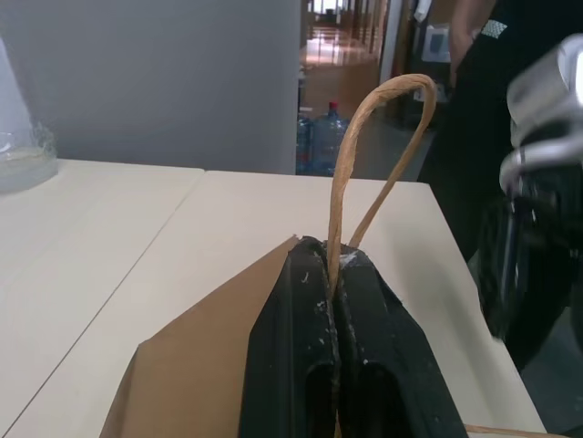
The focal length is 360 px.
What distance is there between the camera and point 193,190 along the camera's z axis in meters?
0.581

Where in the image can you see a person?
(475, 91)

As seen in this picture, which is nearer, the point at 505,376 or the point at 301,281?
the point at 301,281

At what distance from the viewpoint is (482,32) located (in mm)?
774

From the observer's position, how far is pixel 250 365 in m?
0.061

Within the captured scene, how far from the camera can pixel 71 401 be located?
0.906 ft

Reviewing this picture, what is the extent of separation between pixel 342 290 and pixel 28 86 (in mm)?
865

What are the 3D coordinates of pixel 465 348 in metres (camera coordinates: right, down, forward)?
(0.157, 0.116, 0.323)

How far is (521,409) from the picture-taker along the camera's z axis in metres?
0.275

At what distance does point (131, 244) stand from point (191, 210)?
0.102 meters

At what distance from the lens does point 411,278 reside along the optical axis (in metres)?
0.401

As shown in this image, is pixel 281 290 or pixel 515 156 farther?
pixel 515 156

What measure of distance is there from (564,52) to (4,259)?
1.860 ft

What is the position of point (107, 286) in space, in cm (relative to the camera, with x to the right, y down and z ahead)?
(-19.9, 7.1, 38.7)

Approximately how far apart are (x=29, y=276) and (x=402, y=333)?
460 mm

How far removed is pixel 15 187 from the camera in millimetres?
575

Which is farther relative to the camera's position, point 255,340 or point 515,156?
point 515,156

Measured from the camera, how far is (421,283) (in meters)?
0.396
